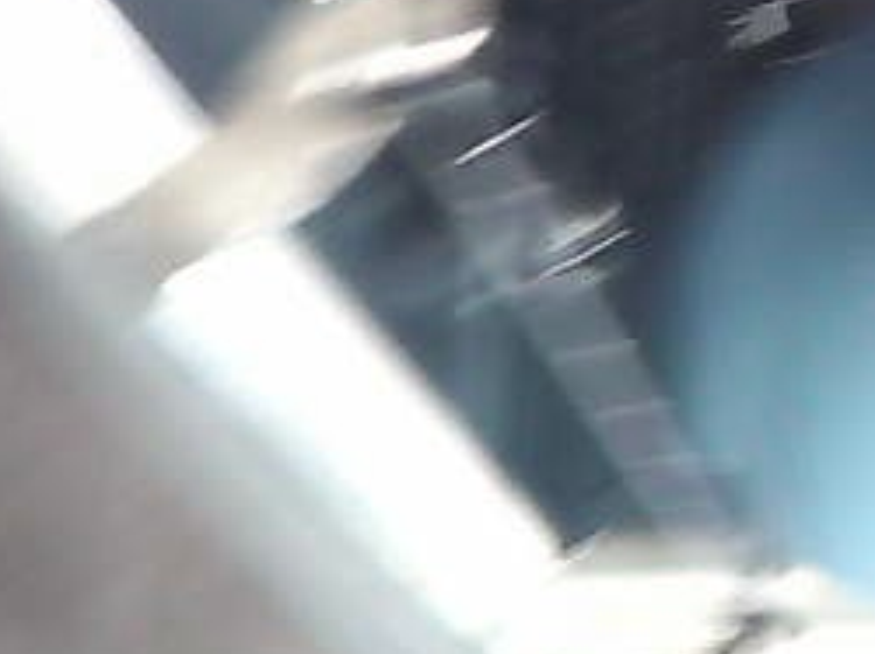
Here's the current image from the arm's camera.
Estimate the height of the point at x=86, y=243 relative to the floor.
0.062 meters
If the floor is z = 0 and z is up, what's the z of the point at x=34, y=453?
0.000 meters
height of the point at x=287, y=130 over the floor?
0.084 meters
